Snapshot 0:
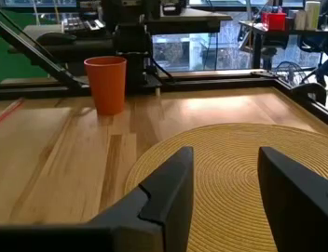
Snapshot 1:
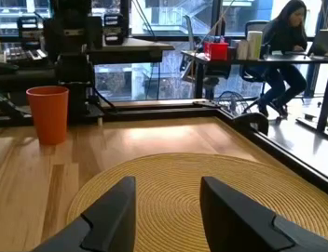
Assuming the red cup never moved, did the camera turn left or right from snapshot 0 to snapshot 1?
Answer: Right.
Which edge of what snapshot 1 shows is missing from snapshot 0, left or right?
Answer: Right.
